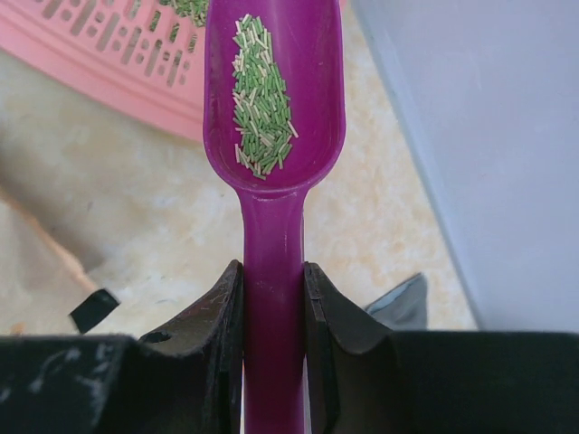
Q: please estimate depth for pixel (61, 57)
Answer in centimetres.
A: Around 18.8cm.
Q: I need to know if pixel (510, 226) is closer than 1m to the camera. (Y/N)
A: Y.
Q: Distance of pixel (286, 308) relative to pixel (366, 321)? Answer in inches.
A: Around 1.9in.
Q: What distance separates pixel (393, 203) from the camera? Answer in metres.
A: Around 0.449m.
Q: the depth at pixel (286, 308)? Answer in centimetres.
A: Around 12.9cm.
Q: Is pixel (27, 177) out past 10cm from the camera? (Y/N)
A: Y.
